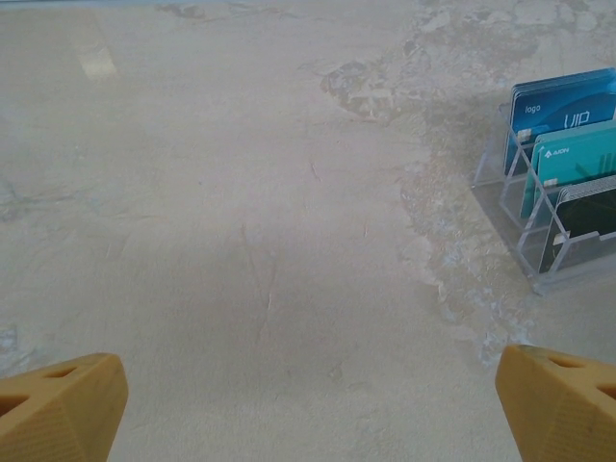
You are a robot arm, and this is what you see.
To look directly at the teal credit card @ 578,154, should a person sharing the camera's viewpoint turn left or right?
Right.
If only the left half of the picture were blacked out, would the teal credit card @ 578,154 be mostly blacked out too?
No.
